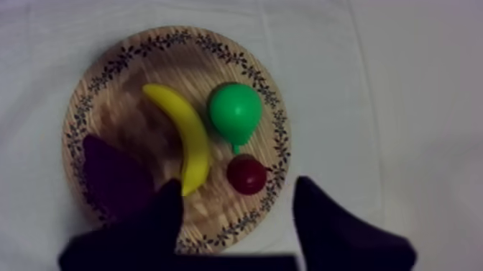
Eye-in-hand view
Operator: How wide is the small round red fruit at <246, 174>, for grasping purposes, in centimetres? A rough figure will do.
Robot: 5 centimetres
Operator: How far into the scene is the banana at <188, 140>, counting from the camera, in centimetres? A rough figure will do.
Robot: 32 centimetres
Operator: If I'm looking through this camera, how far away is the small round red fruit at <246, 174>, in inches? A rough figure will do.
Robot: 13 inches
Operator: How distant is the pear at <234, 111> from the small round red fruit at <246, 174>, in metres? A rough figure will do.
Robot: 0.08 metres
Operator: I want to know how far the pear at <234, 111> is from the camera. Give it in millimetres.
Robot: 324 millimetres
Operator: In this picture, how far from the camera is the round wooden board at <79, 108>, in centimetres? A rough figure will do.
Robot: 29 centimetres
